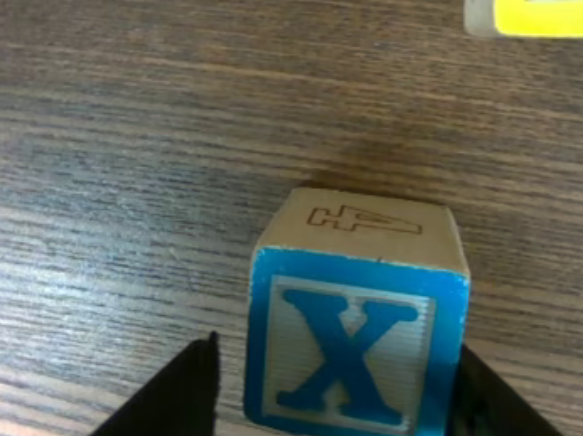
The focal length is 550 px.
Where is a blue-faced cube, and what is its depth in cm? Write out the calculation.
Position in the image: (358, 310)
Edge pixels: (250, 303), (461, 334)
Apparent size = sqrt((461 - 250)^2 + (334 - 303)^2) = 213 px
True size ≈ 3.1 cm
Depth = focal length * true size / apparent size = 550 * 3.1 / 213 = 8.0 cm
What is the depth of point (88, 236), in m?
0.111
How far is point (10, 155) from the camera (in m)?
0.110
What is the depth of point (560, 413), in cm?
10.6
